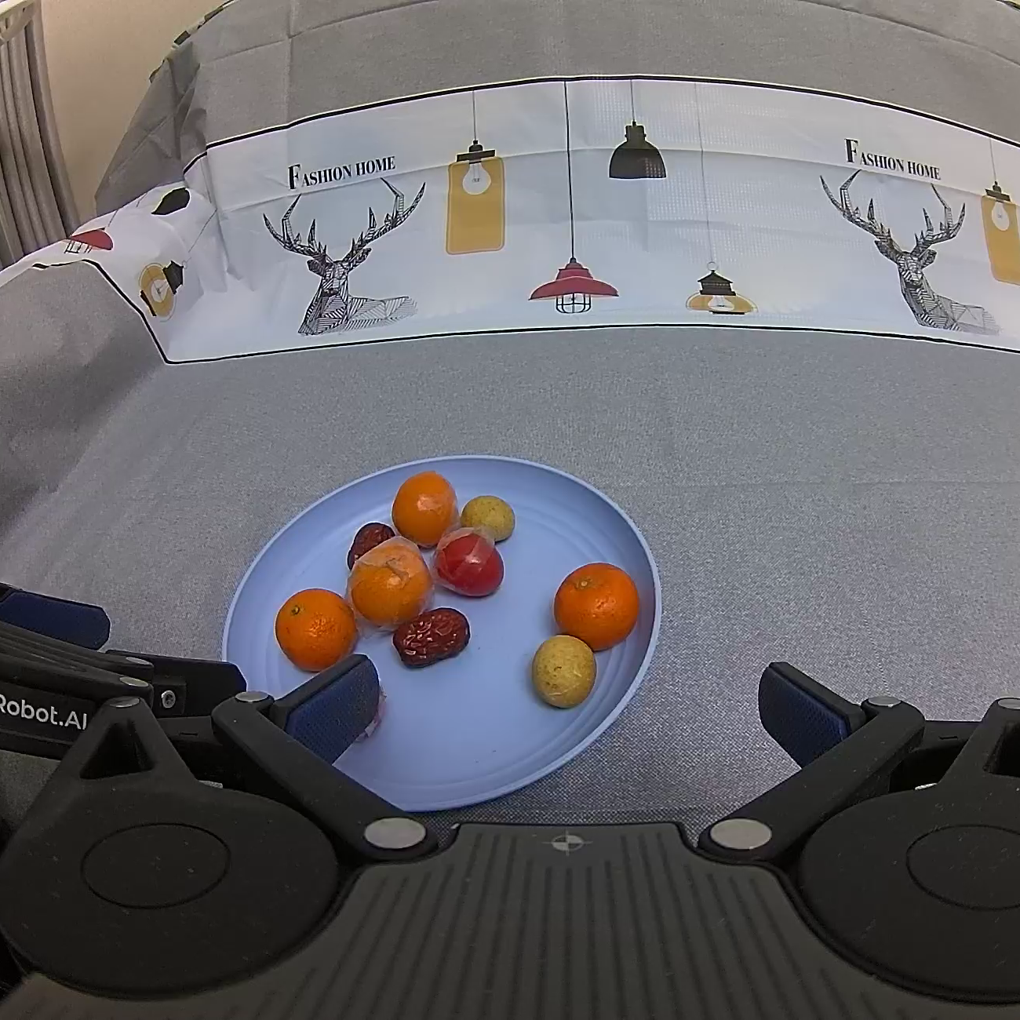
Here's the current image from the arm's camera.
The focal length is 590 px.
Q: Moving rightward in the image from the small round dull-yellow fruit at pixel 563,667, is the gripper heading away from or toward the orange fruit at pixel 315,624?
A: Away from
Q: Explaining to a person looking back at the camera: is the orange fruit at pixel 315,624 on their left or right relative to the small round dull-yellow fruit at pixel 563,667?
A: Right
